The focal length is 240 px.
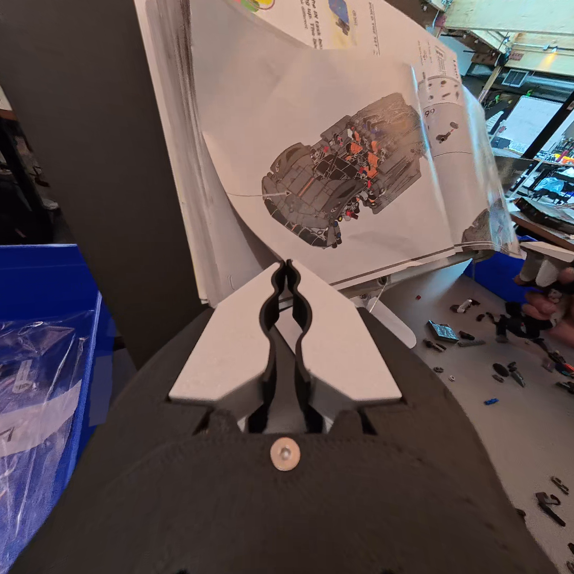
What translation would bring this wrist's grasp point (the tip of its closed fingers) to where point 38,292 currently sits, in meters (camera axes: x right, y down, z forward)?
(-0.288, 0.022, 0.128)

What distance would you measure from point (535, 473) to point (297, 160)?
0.457 m

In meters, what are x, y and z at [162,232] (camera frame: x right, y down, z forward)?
(-0.080, -0.035, 0.156)

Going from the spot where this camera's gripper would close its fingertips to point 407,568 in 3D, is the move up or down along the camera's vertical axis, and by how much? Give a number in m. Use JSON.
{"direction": "down", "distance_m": 0.058}

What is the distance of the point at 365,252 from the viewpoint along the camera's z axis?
198mm

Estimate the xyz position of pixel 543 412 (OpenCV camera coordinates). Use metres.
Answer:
(0.391, 0.191, 0.368)

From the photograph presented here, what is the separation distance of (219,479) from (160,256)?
141 mm

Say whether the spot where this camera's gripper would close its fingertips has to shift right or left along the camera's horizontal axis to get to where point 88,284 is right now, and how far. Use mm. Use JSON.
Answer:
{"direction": "left", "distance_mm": 244}

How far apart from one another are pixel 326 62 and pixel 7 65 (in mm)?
204

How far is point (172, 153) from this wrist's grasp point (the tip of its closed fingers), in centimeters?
10.4

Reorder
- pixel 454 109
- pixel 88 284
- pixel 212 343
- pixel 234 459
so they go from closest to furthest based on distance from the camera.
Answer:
pixel 234 459 < pixel 212 343 < pixel 454 109 < pixel 88 284

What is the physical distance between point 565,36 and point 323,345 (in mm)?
8077

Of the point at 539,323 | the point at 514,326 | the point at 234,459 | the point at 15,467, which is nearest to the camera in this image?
the point at 234,459

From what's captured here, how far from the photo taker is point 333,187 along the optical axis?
0.192m

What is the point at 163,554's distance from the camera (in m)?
0.038

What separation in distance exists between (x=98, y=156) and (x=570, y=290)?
1.923 ft

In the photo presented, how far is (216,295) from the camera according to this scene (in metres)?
0.162

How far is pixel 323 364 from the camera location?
0.072m

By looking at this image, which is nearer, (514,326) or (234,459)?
(234,459)

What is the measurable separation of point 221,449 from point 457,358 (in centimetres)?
48.4

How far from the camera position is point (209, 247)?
0.157m

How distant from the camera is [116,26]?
14.8 cm

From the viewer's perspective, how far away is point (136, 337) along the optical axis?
151mm

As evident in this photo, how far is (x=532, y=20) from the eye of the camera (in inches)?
173.06

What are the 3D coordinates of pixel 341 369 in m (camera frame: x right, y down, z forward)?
(0.016, 0.024, 0.071)

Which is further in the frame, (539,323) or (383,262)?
(539,323)
